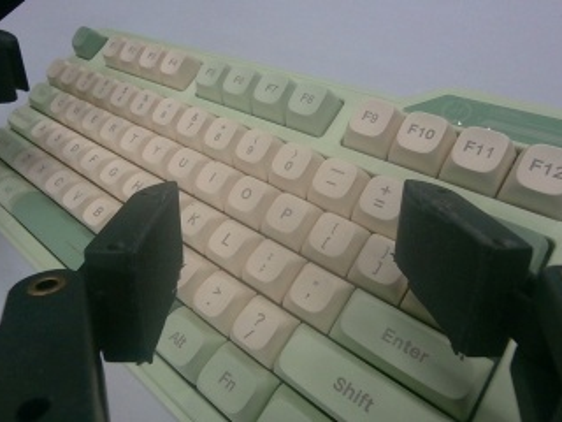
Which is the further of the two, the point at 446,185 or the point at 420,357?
the point at 446,185

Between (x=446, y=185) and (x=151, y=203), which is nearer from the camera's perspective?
(x=151, y=203)

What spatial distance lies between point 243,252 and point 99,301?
0.07 meters

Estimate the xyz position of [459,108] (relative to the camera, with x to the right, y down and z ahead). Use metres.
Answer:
(0.065, -0.037, 0.141)

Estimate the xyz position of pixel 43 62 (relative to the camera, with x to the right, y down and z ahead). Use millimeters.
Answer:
(-208, -130, 321)

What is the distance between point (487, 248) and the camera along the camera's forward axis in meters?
0.07

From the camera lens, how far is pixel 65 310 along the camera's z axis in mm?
59

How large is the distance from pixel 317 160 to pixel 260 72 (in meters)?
0.06

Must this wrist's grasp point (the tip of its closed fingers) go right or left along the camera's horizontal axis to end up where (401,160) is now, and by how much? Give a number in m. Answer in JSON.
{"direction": "right", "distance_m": 0.039}

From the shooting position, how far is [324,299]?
4.70 inches

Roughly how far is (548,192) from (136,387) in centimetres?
16.2

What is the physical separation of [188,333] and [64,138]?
141 millimetres

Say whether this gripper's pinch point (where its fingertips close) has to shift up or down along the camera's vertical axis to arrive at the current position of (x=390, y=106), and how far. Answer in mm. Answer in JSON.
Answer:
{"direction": "up", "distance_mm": 44}

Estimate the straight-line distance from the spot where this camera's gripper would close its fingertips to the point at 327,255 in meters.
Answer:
0.02

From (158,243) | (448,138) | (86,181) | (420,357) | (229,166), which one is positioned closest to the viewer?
(158,243)

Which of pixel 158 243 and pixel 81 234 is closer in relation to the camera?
pixel 158 243

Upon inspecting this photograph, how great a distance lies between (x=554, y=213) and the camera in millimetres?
113

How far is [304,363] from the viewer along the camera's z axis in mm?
112

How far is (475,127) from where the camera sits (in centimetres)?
12.5

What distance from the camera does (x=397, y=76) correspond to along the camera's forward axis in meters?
0.20

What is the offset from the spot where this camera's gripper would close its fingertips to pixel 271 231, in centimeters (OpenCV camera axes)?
(-0.7, 0.1, 2.6)

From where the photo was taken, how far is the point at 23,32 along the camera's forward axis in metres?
0.36

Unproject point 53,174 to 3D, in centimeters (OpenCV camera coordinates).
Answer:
(-11.6, -1.8, 18.9)

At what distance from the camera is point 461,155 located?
12.4 cm

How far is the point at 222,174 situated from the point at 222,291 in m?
0.05

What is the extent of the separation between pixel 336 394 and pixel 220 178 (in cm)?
9.0

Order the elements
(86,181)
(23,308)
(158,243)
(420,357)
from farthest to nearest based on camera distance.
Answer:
1. (86,181)
2. (420,357)
3. (158,243)
4. (23,308)
